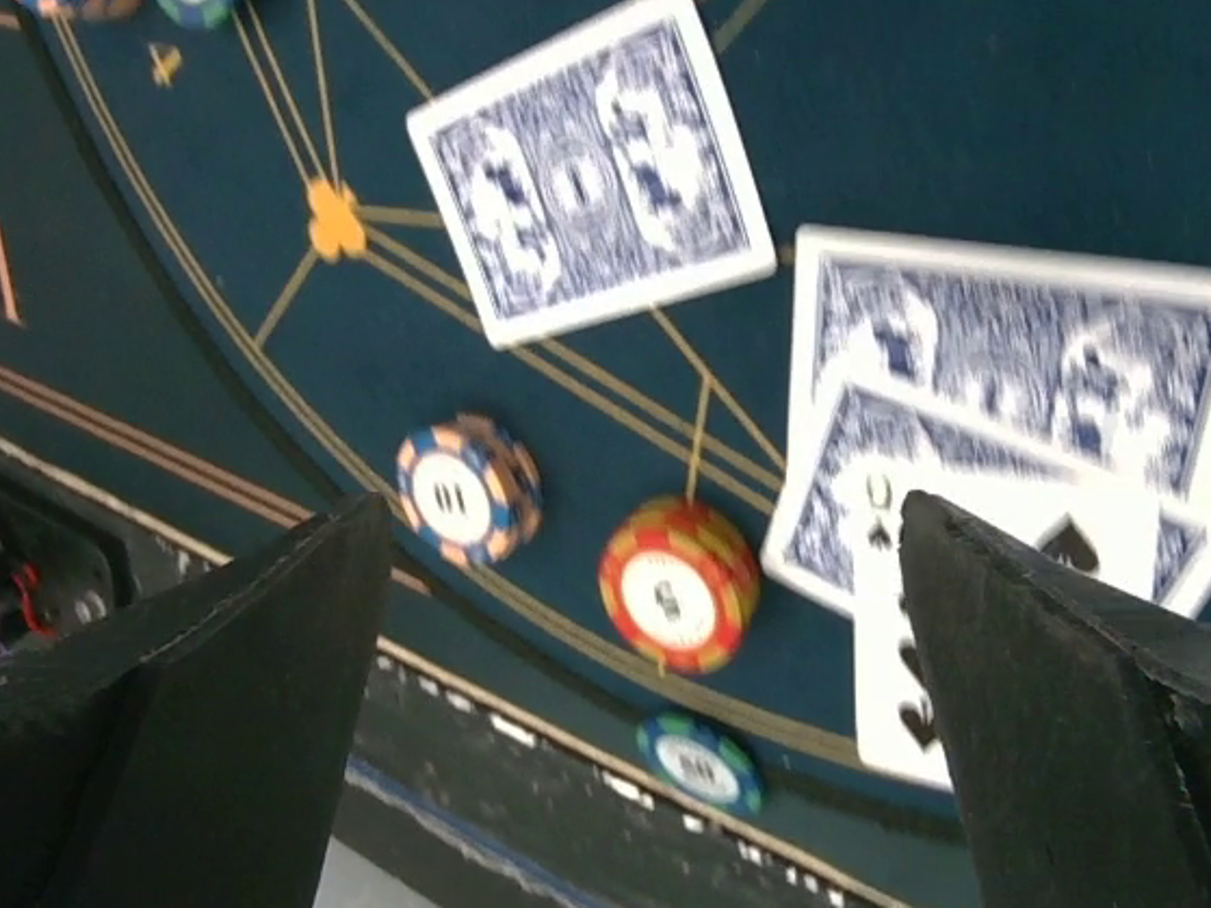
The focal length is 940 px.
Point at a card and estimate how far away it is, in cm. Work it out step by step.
Position in the image: (581, 150)
Opposite edges: (542, 43), (643, 308)
Span in pixels = √((643 - 542)² + (308 - 43)²) = 284 px
Real span ≈ 6.6 cm
Depth = focal length · real span / span in pixels = 940 · 6.6 / 284 = 21.8 cm
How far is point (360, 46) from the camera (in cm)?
24.5
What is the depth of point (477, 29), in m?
0.226
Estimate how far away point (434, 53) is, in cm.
23.4
